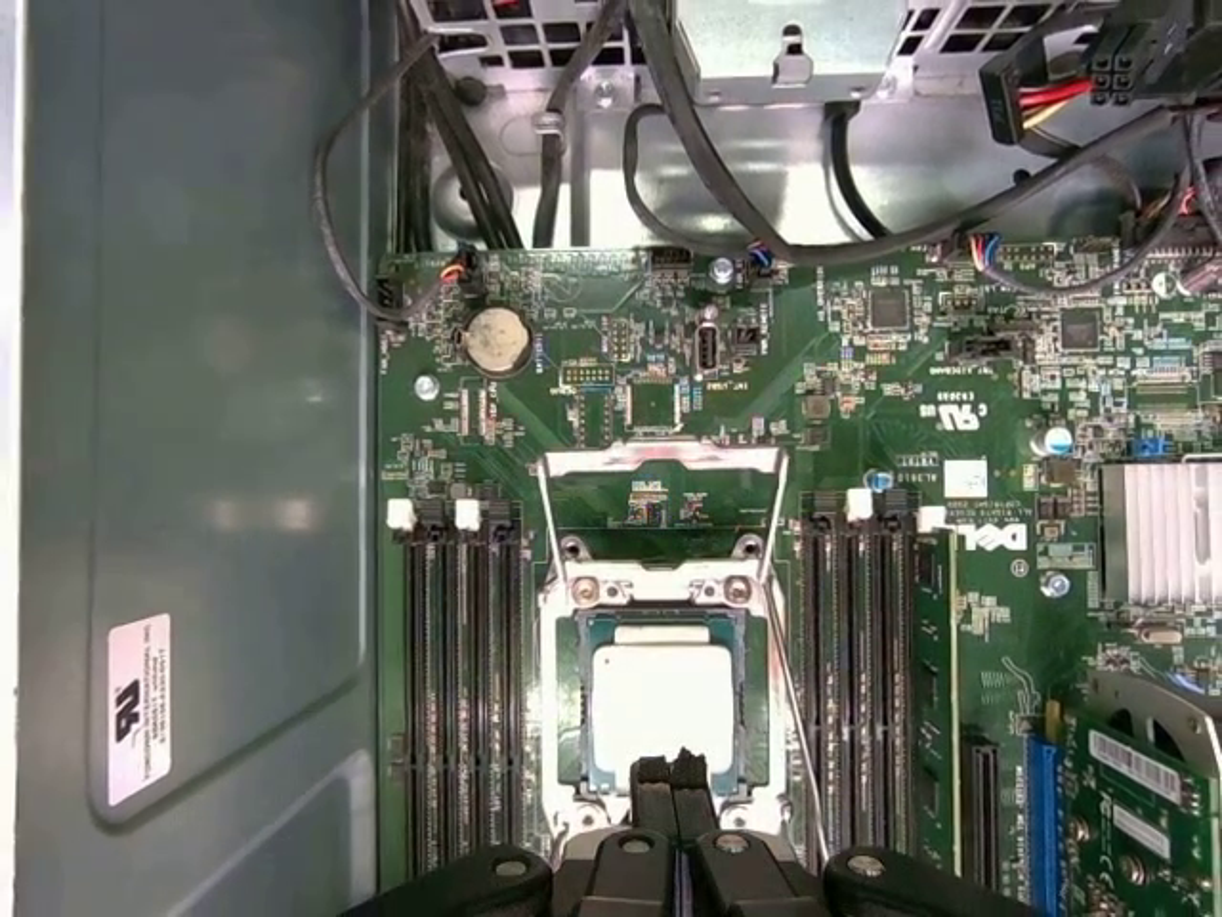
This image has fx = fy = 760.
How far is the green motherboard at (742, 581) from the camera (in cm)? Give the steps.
True size: about 23.3 cm
Edge pixels: (379, 581), (1144, 581)
Size in the image = 1144 - 379 = 765 px
Distance from the camera = focal length * true size / size in the image = 760 * 23.3 / 765 = 23.1 cm
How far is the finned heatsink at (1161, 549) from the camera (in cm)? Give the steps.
True size: about 4.1 cm
Edge pixels: (1161, 465), (1161, 602)
Size in the image = 602 - 465 = 137 px
Distance from the camera = focal length * true size / size in the image = 760 * 4.1 / 137 = 22.7 cm
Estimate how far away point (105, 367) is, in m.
0.13
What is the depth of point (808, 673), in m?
0.23
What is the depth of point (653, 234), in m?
0.25
